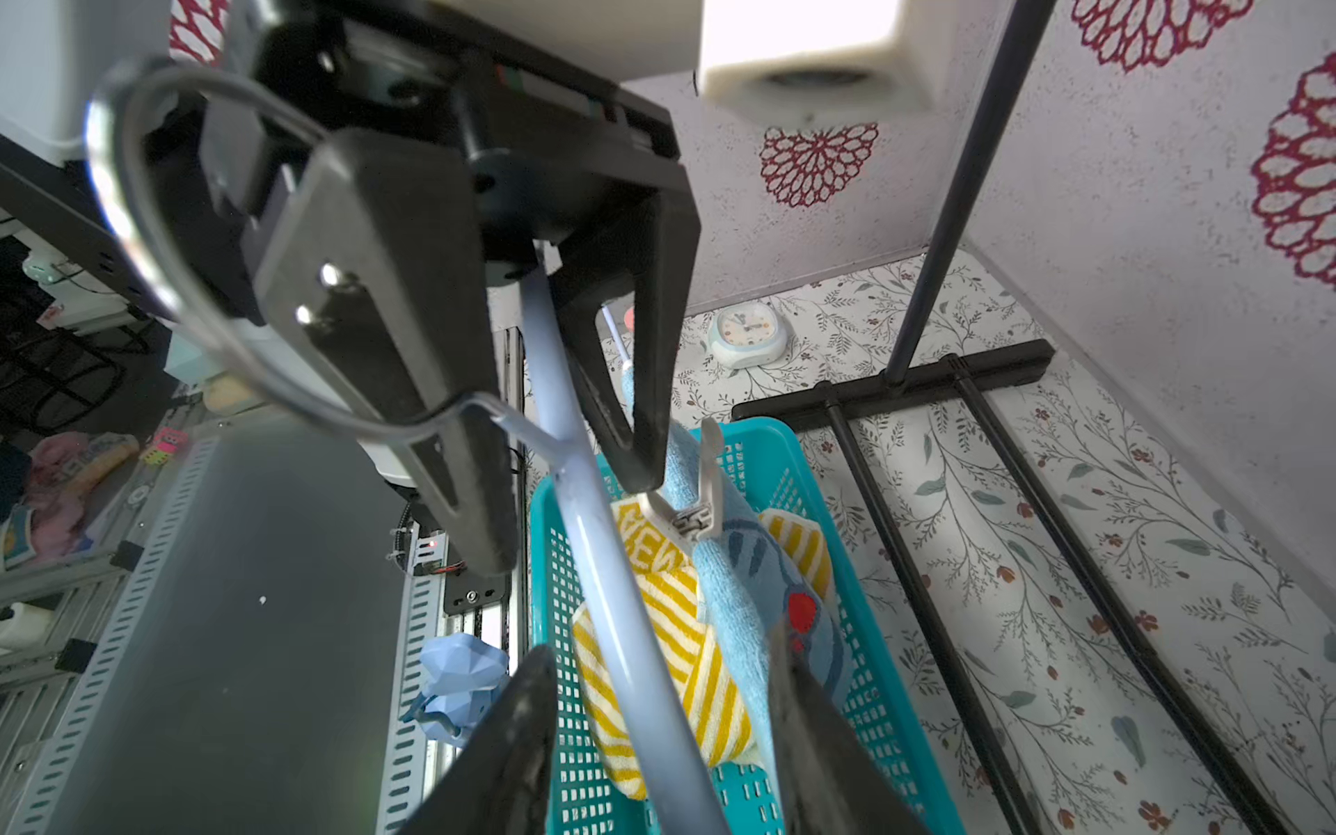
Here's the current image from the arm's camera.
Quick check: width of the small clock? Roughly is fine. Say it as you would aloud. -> Twelve centimetres
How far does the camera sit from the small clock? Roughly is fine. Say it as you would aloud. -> Sixty-five centimetres
